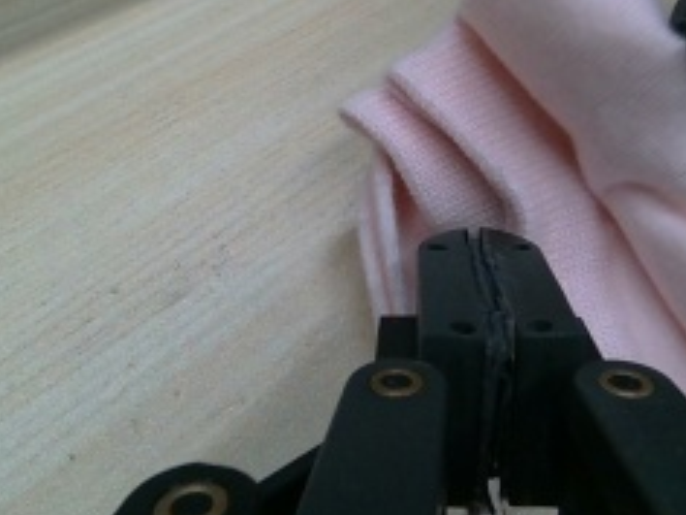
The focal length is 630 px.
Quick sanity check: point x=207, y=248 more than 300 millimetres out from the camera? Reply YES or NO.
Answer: NO
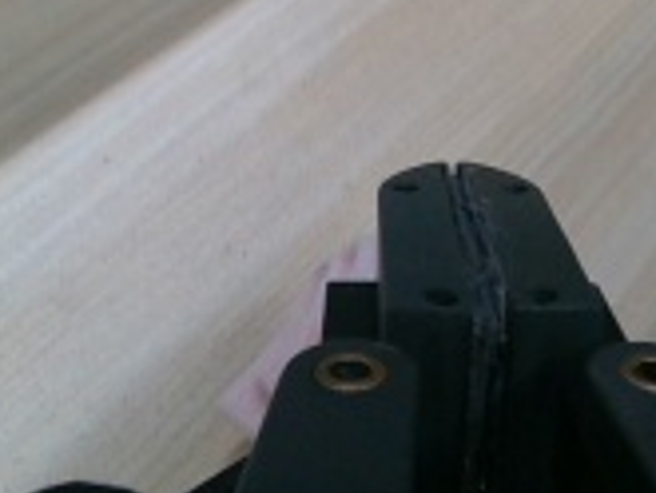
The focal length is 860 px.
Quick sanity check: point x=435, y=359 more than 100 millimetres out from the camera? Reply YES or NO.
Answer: NO
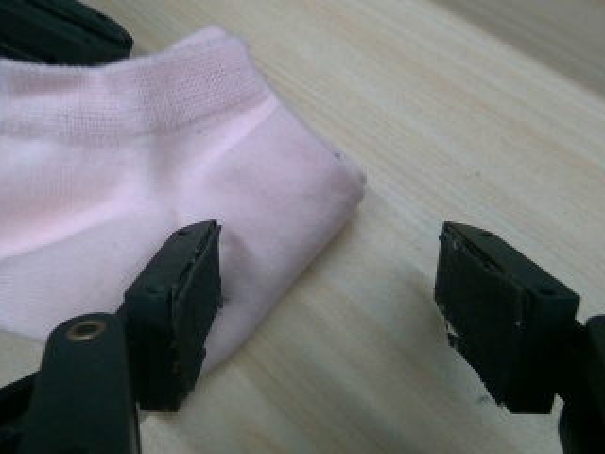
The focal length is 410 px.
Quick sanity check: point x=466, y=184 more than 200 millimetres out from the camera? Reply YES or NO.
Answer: NO
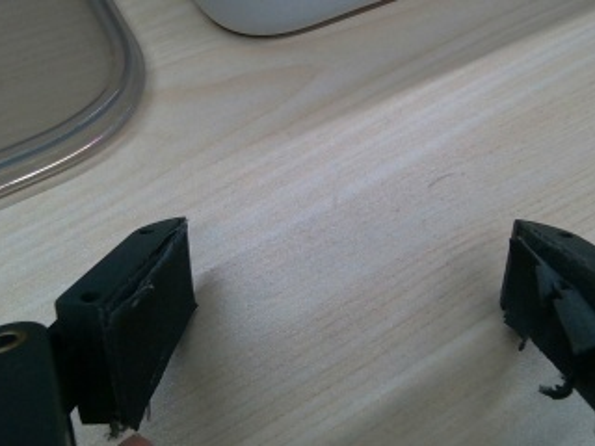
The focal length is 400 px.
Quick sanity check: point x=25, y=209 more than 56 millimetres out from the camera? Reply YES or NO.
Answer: YES
